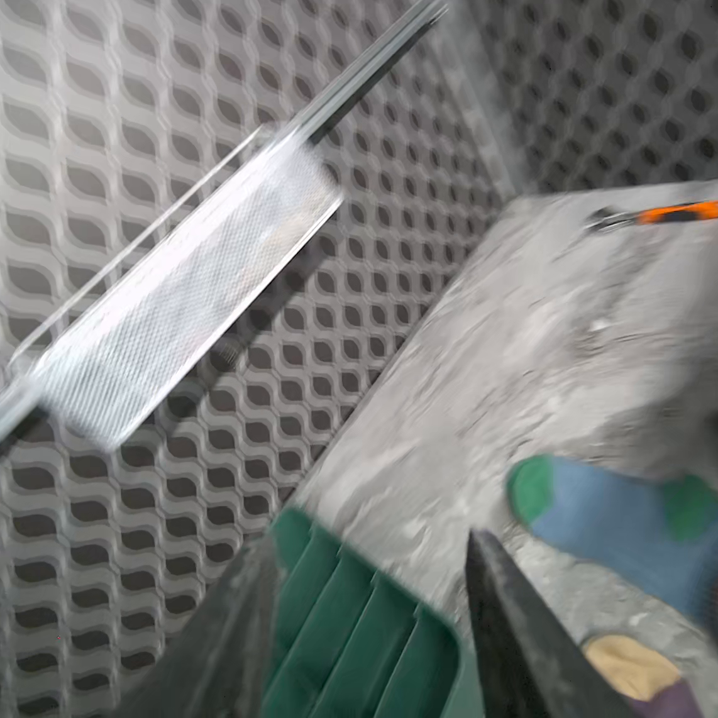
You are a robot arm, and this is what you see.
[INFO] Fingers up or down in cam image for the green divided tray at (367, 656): down
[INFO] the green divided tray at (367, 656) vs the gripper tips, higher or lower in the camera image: lower
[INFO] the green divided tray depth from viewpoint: 17 inches
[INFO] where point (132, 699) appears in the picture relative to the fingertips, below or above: below
